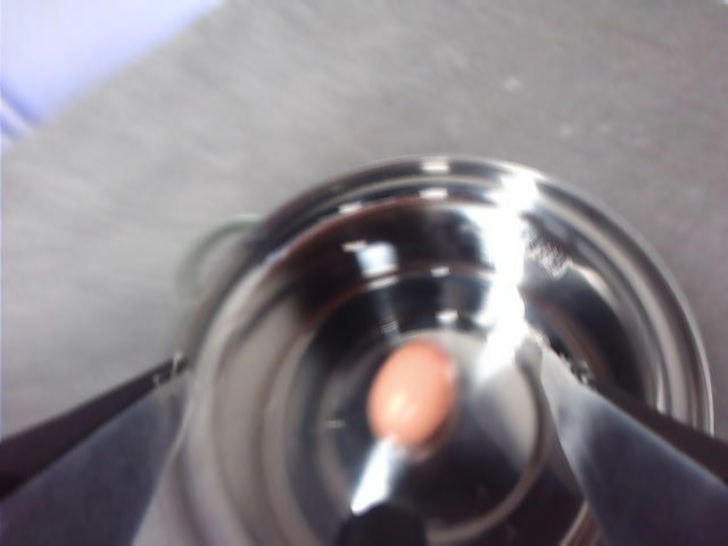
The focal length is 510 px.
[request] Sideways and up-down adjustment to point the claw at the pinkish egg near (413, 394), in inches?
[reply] Right by 0.9 inches and down by 3.4 inches
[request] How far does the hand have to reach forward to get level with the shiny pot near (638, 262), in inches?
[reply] 3.9 inches
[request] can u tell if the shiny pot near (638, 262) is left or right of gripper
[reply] Right
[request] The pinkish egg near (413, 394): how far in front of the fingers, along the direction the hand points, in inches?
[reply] 4.4 inches
